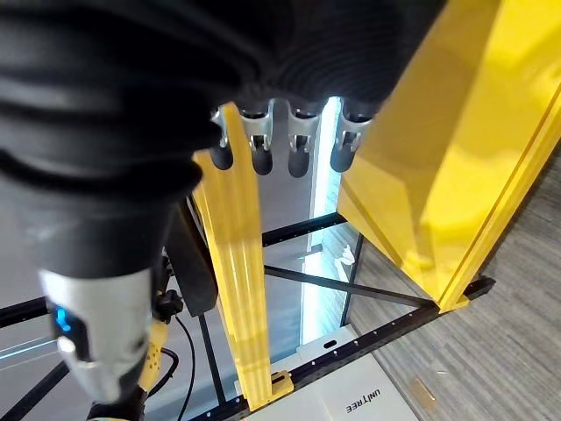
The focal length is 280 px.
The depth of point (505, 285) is 68.3 centimetres.
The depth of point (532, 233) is 59.9 centimetres.
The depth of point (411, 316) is 64.1 centimetres.
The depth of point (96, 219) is 6.2 centimetres.
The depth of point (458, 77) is 46.7 centimetres.
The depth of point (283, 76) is 6.8 centimetres.
